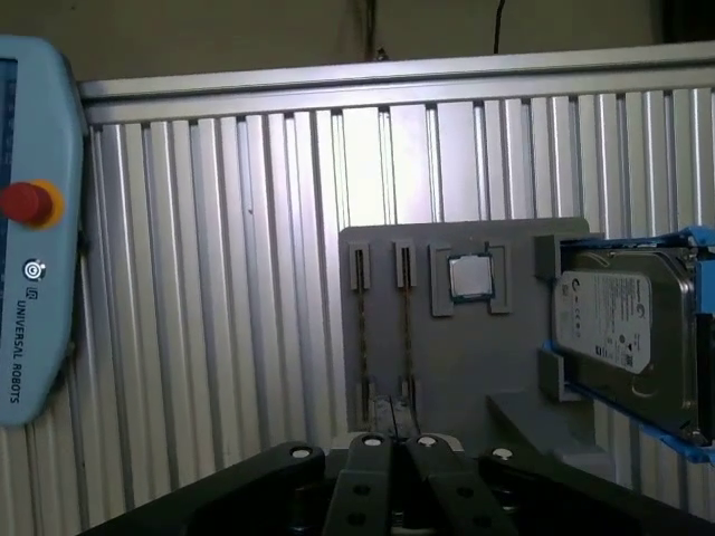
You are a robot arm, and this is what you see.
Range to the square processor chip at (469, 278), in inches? Its depth is about 13.8 in.
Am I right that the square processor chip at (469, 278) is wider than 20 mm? Yep
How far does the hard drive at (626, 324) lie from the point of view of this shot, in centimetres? Approximately 26.4 cm.
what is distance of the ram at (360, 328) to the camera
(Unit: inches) It's about 14.2 in away.
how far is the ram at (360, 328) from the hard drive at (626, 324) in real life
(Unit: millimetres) The distance is about 188 mm.
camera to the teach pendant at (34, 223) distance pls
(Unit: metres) That's 0.326 m.
